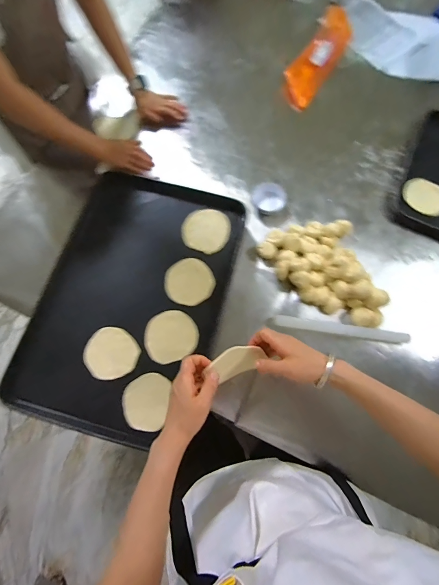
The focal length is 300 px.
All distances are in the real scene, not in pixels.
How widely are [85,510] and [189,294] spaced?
3.664 feet

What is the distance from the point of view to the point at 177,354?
0.636m

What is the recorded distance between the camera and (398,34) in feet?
3.209

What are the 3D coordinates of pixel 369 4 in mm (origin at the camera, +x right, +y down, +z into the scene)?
(490, -940, 969)

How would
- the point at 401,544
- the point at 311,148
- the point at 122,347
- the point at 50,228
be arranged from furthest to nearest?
the point at 311,148, the point at 50,228, the point at 122,347, the point at 401,544

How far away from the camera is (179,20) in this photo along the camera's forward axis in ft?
3.347

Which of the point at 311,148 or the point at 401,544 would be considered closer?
the point at 401,544

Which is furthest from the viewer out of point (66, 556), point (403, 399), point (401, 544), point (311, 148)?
point (66, 556)

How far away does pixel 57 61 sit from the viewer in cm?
74.5

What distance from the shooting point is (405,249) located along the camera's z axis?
0.782 meters

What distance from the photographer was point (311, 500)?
1.551 ft

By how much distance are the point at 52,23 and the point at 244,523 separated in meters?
1.087

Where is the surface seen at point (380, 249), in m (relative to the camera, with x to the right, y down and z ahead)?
(0.429, -0.114, 0.794)

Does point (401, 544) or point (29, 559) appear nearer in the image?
point (401, 544)

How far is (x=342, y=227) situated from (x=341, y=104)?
417 mm

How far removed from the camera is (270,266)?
769 millimetres

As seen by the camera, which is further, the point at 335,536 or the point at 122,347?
the point at 122,347

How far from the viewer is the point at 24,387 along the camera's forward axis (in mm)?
610

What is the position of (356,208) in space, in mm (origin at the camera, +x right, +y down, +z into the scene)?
(369, -226, 802)

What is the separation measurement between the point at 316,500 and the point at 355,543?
18.8cm

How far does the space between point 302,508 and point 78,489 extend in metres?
1.145

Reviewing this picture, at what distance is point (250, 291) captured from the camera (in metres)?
0.769

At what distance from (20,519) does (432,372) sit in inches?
61.55
